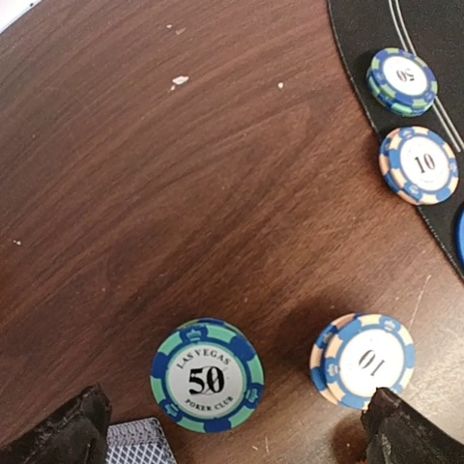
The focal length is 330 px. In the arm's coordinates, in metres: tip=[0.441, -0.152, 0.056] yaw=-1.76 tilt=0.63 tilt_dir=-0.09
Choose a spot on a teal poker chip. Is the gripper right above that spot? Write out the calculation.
Teal poker chip: at (208, 381)
Spot straight below the gripper: (239, 399)
Error right in the image ~ -0.011 m
Error up in the image ~ 0.007 m
Image right, in the arm's axes = (cos(yaw), sin(yaw)) = (cos(-1.76), sin(-1.76)) = (-0.188, -0.982)
Image up, in the arm's axes = (-sin(yaw), cos(yaw)) = (0.982, -0.188)
Move = error right * image right + error up * image up = -0.011 * (-0.188, -0.982) + 0.007 * (0.982, -0.188) = (0.009, 0.009) m
New position = tip + move = (0.441, -0.152) + (0.009, 0.009) = (0.450, -0.143) m
Distance to move = sqrt(0.009**2 + 0.009**2) = 0.013 m
Lined up (within 0.02 m)? 0.013 < 0.02, so yes
